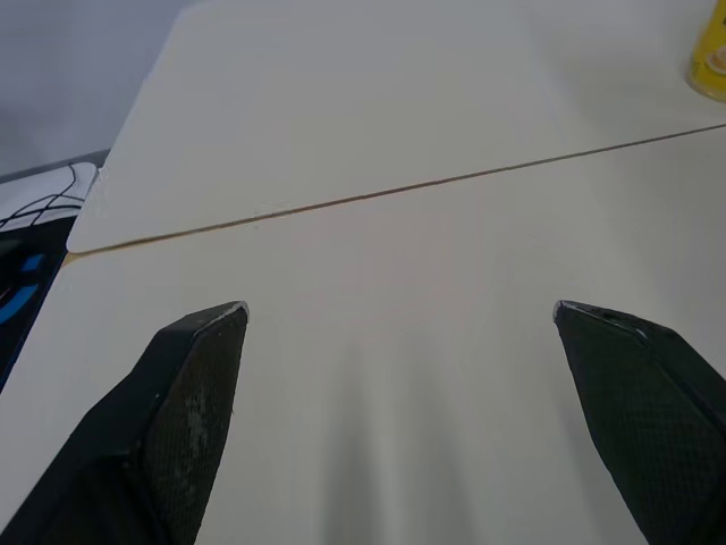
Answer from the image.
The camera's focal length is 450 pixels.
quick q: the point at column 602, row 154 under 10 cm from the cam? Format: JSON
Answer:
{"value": false}
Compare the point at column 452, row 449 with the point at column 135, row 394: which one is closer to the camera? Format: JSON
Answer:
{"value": "point at column 135, row 394"}
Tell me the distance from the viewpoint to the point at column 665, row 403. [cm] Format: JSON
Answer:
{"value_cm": 6.6}
